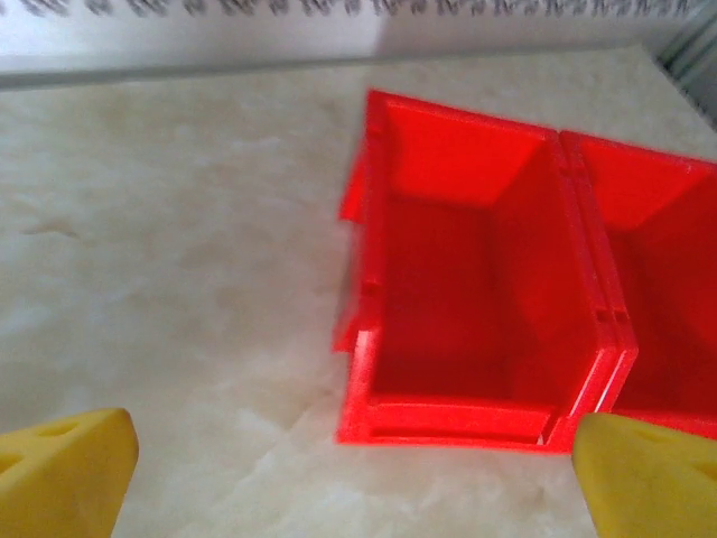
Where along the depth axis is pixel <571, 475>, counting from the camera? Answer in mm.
249 mm
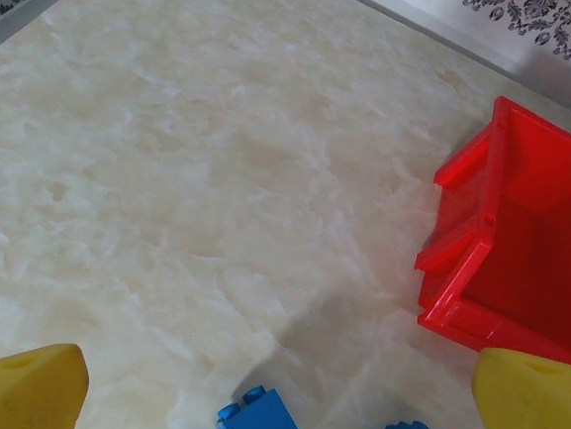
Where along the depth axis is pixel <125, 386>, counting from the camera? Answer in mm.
209 mm
